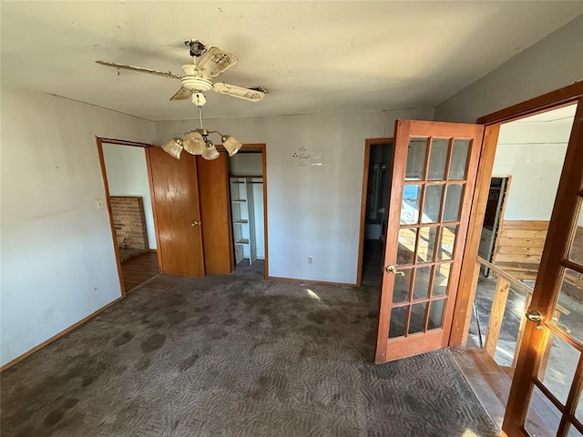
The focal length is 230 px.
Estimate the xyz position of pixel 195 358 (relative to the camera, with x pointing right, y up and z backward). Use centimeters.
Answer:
(-86, -125, -210)

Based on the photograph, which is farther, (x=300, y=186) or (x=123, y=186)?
(x=123, y=186)

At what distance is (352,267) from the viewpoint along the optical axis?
3.34 metres

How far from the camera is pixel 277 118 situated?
3.15m

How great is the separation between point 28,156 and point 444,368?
13.4ft

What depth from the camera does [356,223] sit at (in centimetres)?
320

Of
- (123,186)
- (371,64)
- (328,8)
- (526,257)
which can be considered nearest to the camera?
(328,8)

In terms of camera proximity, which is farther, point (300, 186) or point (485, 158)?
point (300, 186)

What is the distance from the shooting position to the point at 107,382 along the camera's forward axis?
186cm

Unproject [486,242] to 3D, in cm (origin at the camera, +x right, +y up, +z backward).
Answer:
(341, -42, -410)

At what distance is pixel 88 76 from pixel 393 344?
3331 millimetres

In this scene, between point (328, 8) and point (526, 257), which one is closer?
point (328, 8)

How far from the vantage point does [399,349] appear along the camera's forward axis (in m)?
2.04

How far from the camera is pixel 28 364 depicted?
205 centimetres

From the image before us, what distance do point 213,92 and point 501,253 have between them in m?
4.91

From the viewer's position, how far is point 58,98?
2.33 m

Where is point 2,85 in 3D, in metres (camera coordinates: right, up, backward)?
(-2.39, 1.10, -1.94)

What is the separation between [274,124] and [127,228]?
3858 mm

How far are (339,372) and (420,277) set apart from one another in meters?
1.05

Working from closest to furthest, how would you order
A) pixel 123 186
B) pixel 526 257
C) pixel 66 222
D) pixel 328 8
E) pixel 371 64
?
pixel 328 8 → pixel 371 64 → pixel 66 222 → pixel 526 257 → pixel 123 186

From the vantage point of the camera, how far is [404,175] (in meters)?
1.71

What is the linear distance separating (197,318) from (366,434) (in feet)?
6.46

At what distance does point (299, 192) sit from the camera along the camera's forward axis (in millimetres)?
3273
